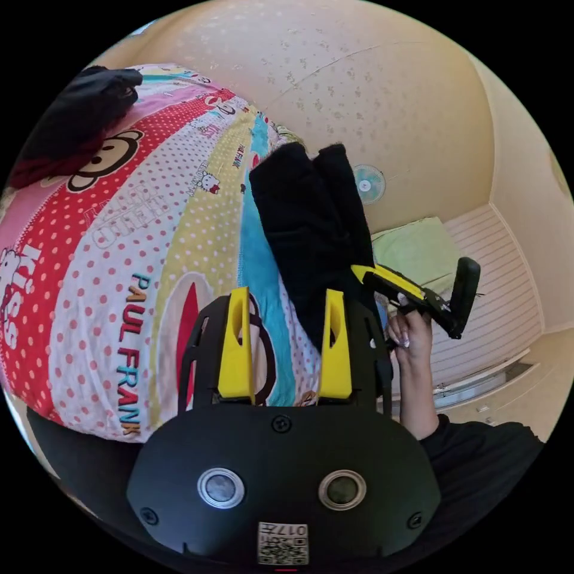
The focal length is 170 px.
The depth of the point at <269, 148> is 27 inches.
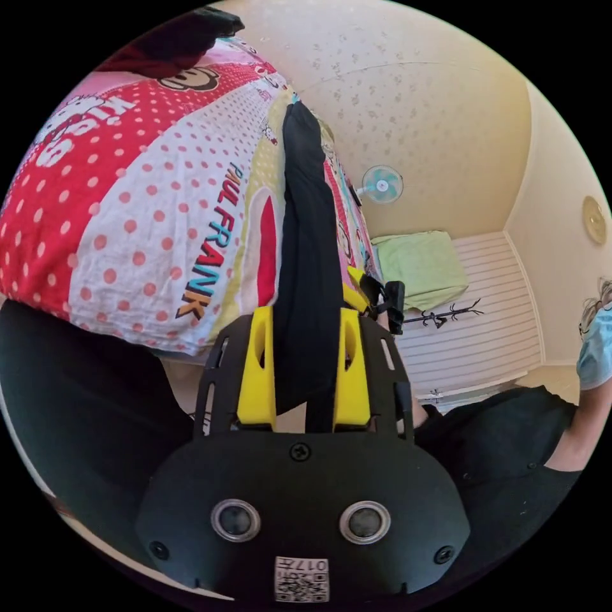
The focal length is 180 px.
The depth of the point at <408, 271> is 89 inches.
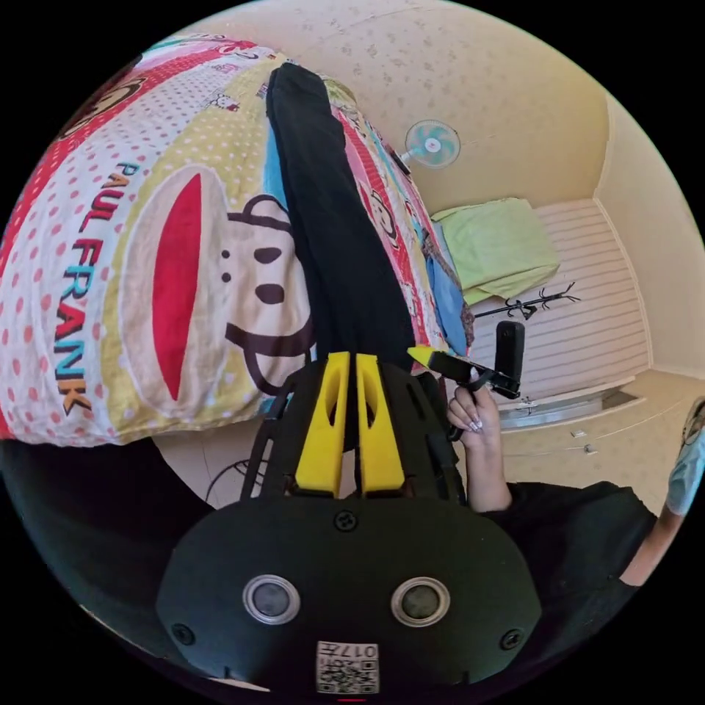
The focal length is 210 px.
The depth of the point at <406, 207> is 30 inches.
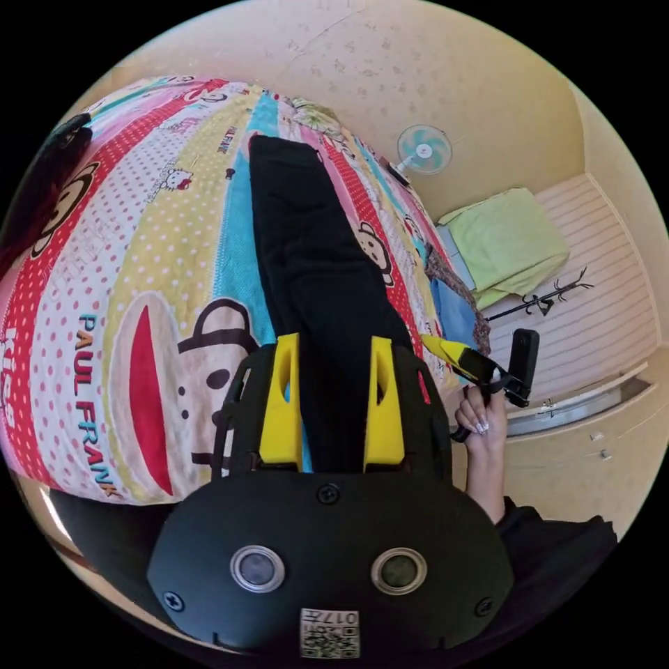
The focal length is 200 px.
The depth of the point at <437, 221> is 77 inches.
